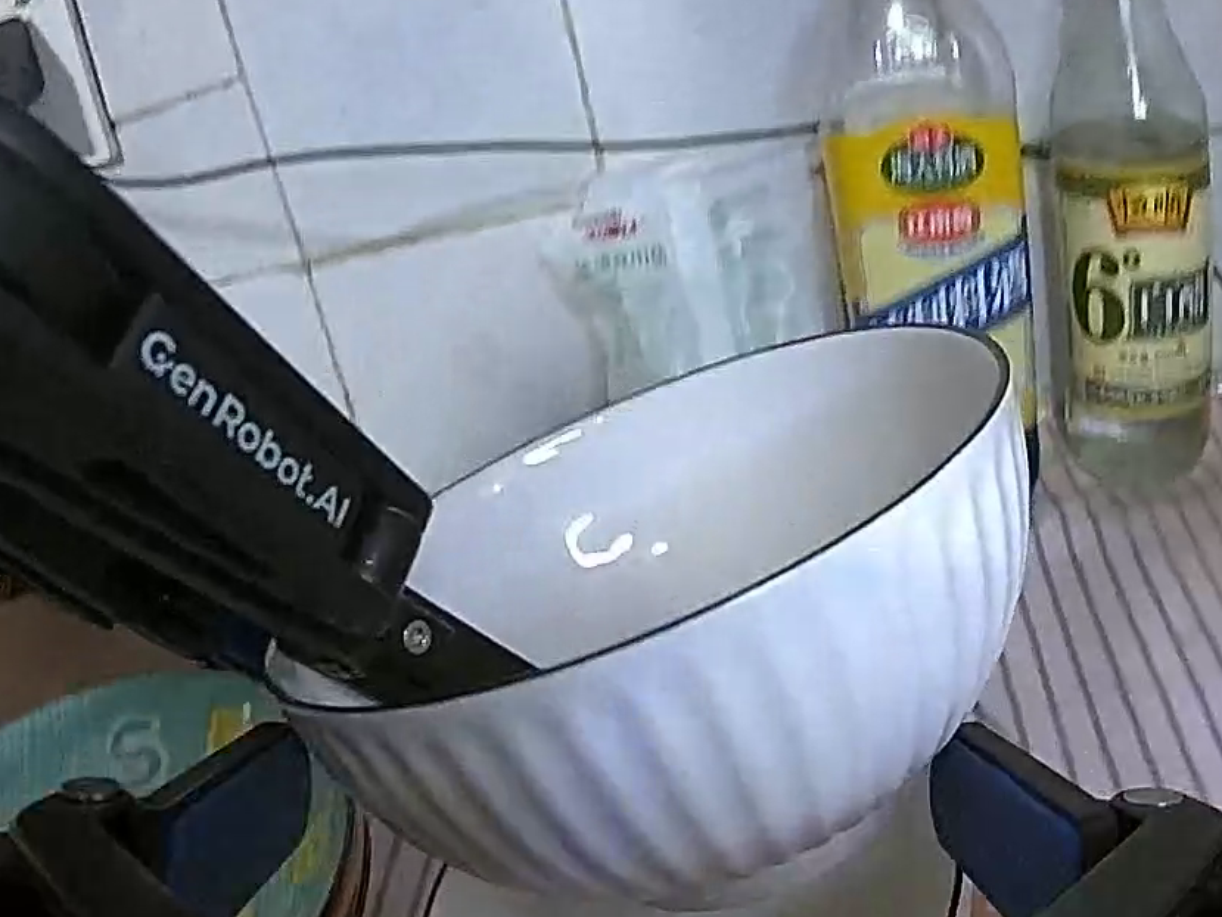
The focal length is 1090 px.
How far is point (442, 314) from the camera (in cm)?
52.1
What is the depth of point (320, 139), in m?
0.48
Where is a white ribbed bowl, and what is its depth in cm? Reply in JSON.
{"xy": [817, 588], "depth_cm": 10.8}
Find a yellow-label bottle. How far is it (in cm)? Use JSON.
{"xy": [914, 90], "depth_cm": 37.9}
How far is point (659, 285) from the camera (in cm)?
46.5
